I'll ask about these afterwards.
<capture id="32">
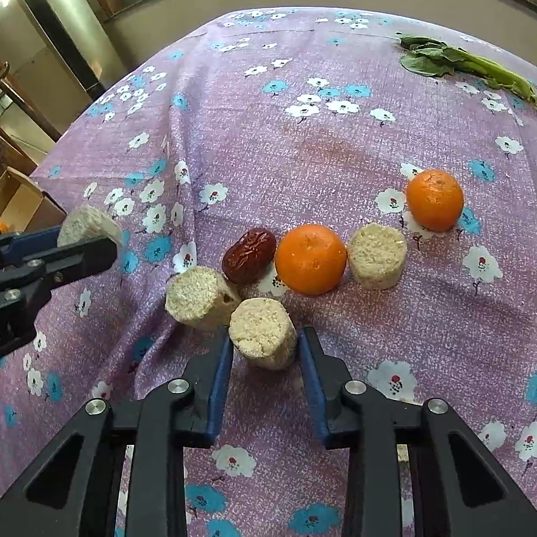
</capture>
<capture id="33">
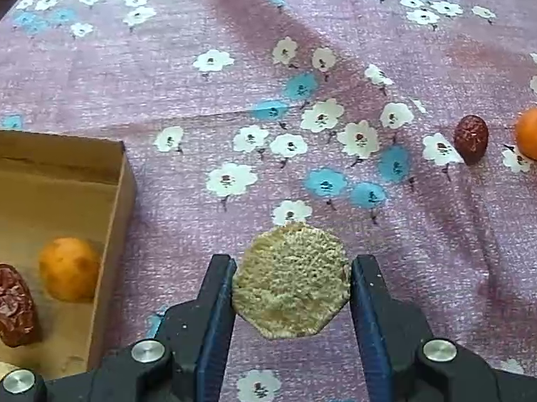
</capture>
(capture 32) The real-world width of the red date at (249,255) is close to 2.1 centimetres.
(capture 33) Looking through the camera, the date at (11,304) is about 17.4 centimetres away.
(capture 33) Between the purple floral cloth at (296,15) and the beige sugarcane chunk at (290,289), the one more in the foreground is the beige sugarcane chunk.
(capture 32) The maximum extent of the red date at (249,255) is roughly 3.3 centimetres.
